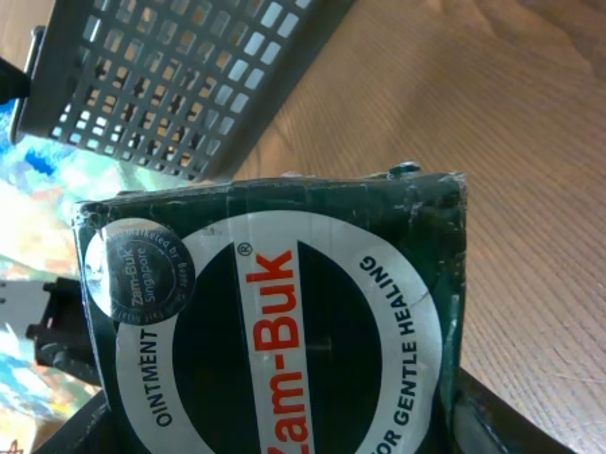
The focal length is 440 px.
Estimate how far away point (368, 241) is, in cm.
6.5
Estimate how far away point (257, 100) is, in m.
0.56
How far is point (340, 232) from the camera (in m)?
0.06
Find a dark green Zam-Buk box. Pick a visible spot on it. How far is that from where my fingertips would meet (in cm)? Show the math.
Where the fingertips would meet: pixel (268, 401), depth: about 9.5 cm
Dark green Zam-Buk box: pixel (275, 287), depth: about 6.6 cm
Forward = object depth - fingertip depth = 6.6 - 9.5 = -2.9 cm
Right of the fingertips: about 0.1 cm
Down from the fingertips: about -2.8 cm
Straight-line distance = sqrt(forward^2 + right^2 + down^2) = sqrt((-2.9)^2 + 0.1^2 + (-2.8)^2) = 4.0 cm
